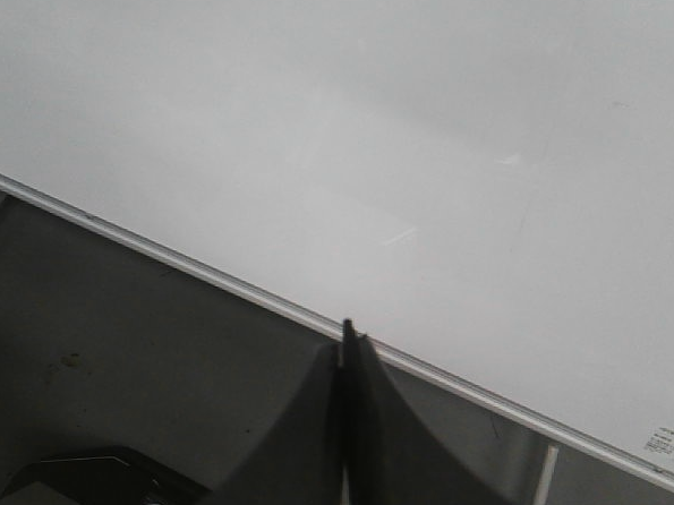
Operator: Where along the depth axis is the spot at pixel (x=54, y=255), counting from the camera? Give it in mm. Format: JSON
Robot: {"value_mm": 1235}
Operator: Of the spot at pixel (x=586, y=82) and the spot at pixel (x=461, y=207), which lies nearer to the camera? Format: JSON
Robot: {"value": "spot at pixel (x=586, y=82)"}
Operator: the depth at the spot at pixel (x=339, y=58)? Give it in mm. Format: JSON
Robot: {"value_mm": 358}
